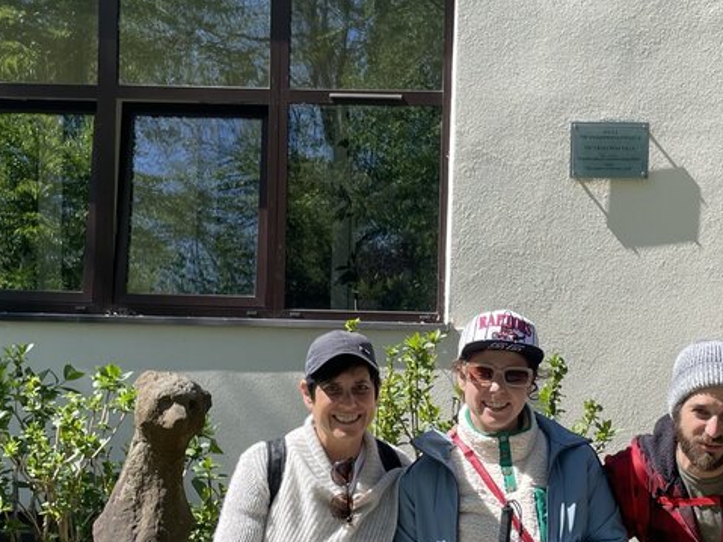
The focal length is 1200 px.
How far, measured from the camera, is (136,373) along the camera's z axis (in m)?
6.63

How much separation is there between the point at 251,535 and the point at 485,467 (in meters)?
0.60

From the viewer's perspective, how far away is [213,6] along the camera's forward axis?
22.4 ft

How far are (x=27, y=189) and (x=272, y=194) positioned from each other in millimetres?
1413

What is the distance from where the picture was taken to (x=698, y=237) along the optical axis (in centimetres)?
621

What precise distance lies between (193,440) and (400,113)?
278 centimetres

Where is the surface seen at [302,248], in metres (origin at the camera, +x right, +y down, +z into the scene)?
(-0.32, -0.12, 6.71)

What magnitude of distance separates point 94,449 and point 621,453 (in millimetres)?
2478

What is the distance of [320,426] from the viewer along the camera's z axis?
9.79ft

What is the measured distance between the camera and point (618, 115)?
6.30m

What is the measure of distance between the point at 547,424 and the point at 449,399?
3.25 m

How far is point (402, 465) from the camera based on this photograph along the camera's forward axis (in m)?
3.14

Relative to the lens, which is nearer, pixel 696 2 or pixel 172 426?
pixel 172 426

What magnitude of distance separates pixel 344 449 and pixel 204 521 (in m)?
1.77

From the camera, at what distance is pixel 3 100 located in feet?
22.9

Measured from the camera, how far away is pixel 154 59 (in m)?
6.86

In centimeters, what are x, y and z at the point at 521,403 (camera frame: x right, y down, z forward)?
(38, 32, 283)

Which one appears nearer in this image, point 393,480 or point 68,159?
point 393,480

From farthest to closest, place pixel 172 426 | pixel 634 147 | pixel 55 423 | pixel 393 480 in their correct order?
pixel 634 147 > pixel 55 423 > pixel 172 426 > pixel 393 480

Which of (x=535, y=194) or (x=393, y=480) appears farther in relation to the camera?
(x=535, y=194)

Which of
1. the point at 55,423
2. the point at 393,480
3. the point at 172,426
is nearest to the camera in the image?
the point at 393,480

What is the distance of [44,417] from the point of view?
16.3 feet

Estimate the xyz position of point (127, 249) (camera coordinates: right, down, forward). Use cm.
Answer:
(-130, -11, 685)
